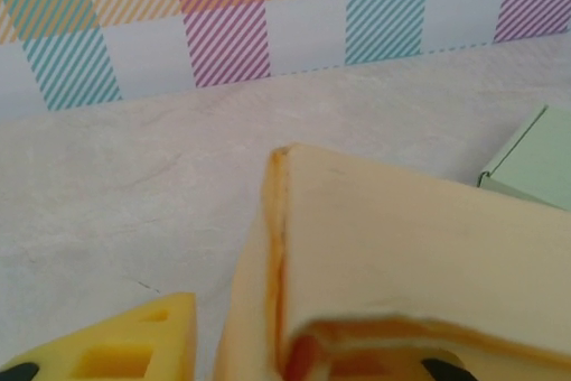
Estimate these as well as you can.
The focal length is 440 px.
(1) How far the fingers are from the green box located at (542, 159) (mm)?
Solution: 270mm
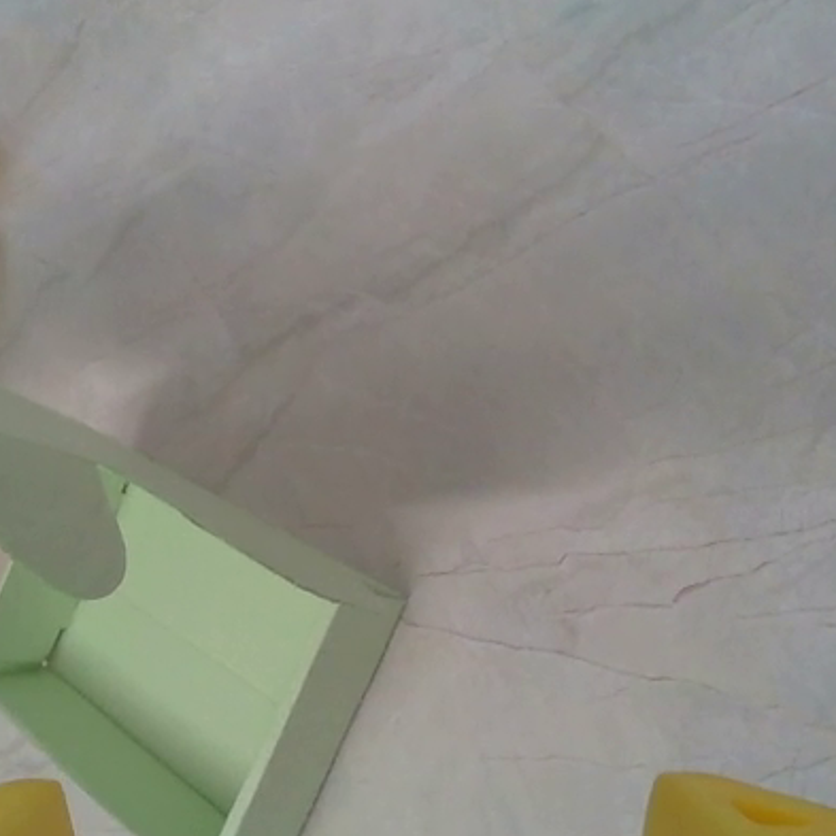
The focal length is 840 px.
(2) How far the fingers are from the box located at (203, 651) (mm)?
Solution: 238mm
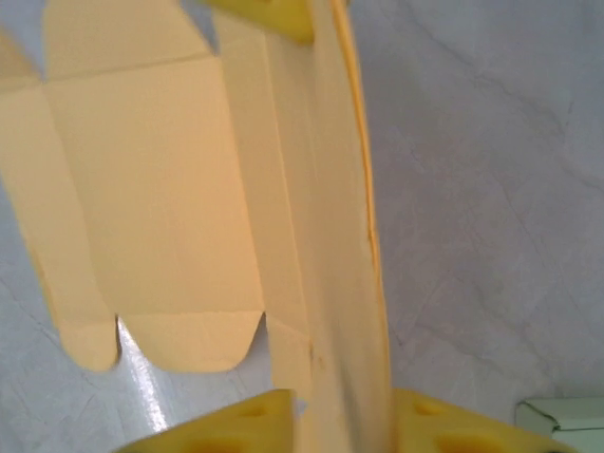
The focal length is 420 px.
(3) How far the fingers are from the paper box located at (148, 190) (mm)?
Solution: 211mm
